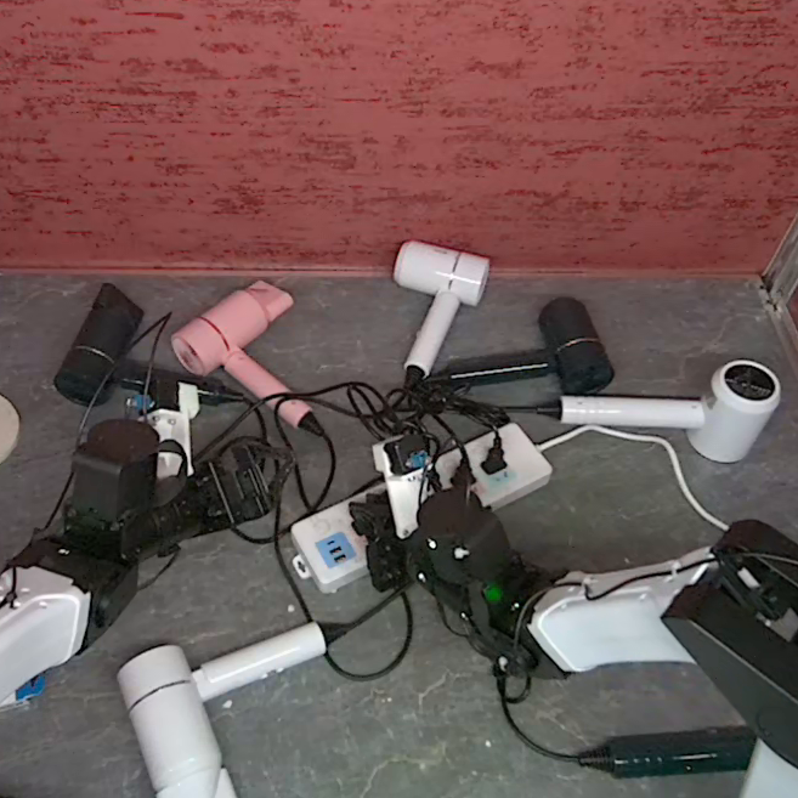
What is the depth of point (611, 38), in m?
0.977
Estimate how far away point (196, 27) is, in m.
0.969
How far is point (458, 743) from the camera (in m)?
0.842
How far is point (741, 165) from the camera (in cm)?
111.9
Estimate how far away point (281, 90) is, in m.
1.029
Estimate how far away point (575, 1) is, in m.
0.947
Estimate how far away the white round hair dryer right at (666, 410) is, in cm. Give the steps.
Edge pixels: (558, 410), (774, 410)
Physical size ≈ 23.3 cm
Apparent size = 774 - 558 = 216 px
Focal length ≈ 880 px
Depth = focal length × physical size / apparent size = 880 × 23.3 / 216 = 94.9 cm
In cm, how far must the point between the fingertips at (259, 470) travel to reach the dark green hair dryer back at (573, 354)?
44.4
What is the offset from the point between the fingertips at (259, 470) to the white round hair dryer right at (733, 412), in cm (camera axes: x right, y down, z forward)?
52.1, -5.1, 10.8
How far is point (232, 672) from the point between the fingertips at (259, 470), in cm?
19.3
